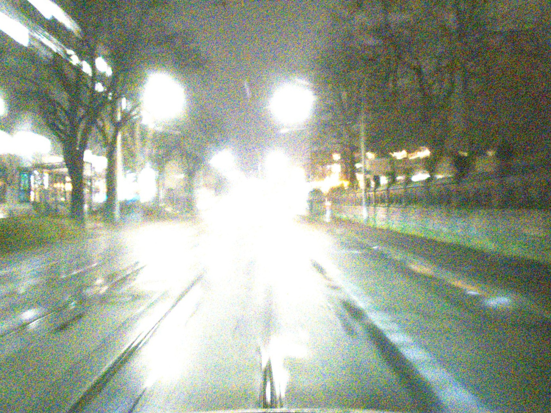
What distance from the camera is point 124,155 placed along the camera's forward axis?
129 feet

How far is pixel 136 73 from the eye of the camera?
24.3 metres

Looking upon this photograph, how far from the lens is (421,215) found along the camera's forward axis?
23.5 meters

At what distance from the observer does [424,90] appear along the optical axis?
28.6 meters

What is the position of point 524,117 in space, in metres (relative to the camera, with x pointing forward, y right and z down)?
(18.36, 8.24, -2.81)

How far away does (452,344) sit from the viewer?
6.21m

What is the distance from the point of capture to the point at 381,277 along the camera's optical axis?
1146 cm

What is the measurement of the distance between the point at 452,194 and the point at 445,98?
279 inches

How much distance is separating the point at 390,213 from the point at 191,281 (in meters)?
20.3

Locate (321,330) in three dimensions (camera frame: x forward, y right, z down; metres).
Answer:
(6.67, 0.55, 1.42)

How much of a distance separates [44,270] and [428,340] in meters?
9.34

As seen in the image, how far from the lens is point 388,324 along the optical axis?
23.6 feet

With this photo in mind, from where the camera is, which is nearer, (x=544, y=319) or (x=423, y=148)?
(x=544, y=319)

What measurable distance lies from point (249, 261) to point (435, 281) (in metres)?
4.99

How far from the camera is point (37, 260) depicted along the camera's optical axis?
1483 centimetres

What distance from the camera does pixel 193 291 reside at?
30.8 feet

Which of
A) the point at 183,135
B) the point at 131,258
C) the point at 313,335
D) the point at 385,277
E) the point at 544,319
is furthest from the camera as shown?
the point at 183,135

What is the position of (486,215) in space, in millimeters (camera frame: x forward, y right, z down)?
(16549, 6289, 261)

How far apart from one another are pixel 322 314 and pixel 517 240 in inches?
354

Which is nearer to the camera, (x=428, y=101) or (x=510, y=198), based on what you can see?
(x=510, y=198)

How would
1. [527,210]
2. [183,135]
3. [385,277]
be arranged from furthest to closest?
[183,135]
[527,210]
[385,277]

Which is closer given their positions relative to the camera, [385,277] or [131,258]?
[385,277]

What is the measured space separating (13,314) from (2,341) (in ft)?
5.60
